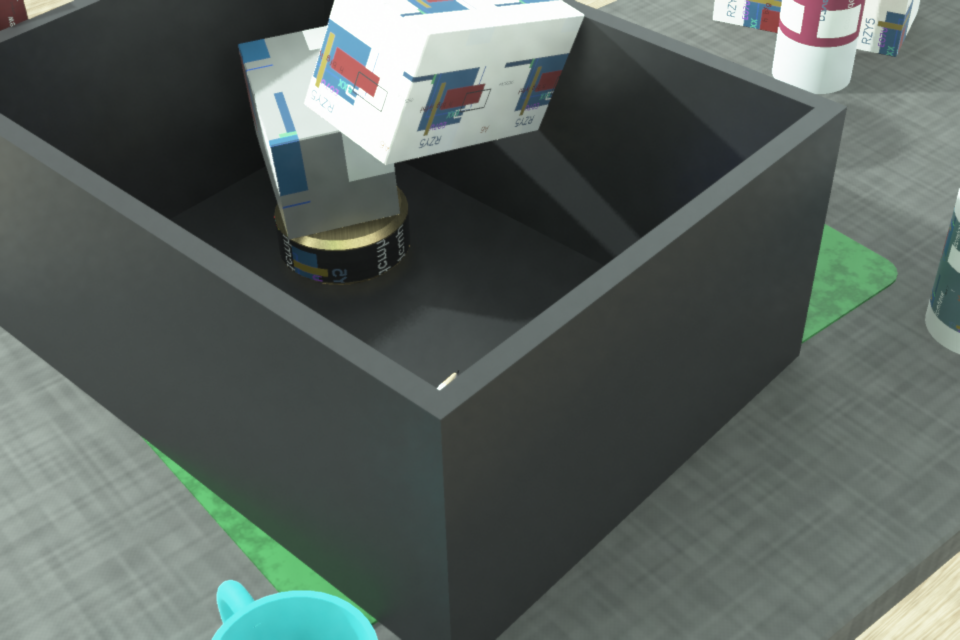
1. Which object lies further away from the lens, the surface at (422, 564) or the surface at (498, 150)?
surface at (498, 150)
2. Which object lies further away from the lens, the surface at (626, 333) or the surface at (94, 66)?
surface at (94, 66)
3. Which object lies further away from the lens, the box at (439, 71) or the surface at (36, 9)?
surface at (36, 9)
4. Which object lies further away from the lens, the surface at (273, 236) or the surface at (230, 398)?
surface at (273, 236)
5. Not the pixel distance, the real one: how far is the box at (439, 71) from the surface at (273, 236) (mm)?
244
